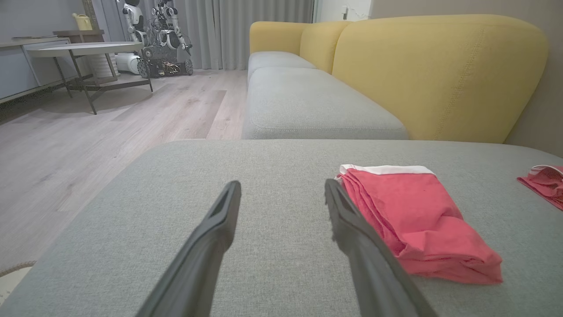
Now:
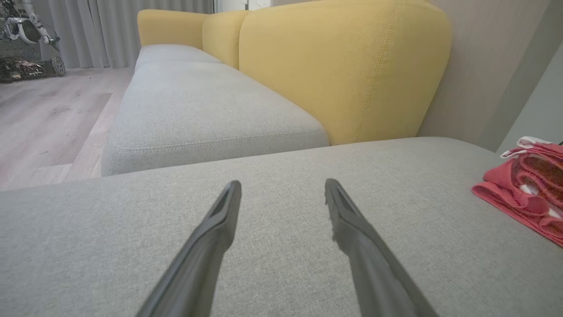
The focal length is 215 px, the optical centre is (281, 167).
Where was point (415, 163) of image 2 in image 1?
[478, 157]
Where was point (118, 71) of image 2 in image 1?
[229, 73]
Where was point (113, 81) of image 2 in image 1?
[226, 81]
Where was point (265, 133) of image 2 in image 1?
[354, 126]
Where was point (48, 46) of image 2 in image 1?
[183, 51]
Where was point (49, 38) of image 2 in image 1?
[185, 45]
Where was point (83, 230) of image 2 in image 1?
[265, 156]
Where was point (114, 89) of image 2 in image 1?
[227, 87]
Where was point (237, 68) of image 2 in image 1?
[330, 73]
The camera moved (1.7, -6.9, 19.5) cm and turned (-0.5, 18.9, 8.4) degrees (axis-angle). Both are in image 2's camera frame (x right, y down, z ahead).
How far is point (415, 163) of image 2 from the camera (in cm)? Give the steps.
Same point in image 1: (478, 157)
Lens distortion: too large to triangulate
Estimated depth ~ 37.1 cm
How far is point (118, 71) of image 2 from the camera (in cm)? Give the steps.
Same point in image 1: (229, 73)
Lens distortion: too large to triangulate
Estimated depth ~ 255.3 cm
